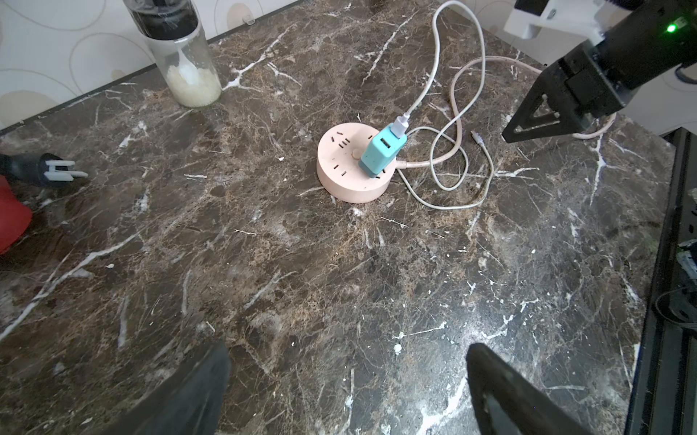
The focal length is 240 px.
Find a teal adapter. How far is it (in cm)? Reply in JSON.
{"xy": [383, 148], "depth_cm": 25.1}
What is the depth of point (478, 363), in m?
0.087
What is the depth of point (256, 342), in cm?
23.4
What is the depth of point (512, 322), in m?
0.275
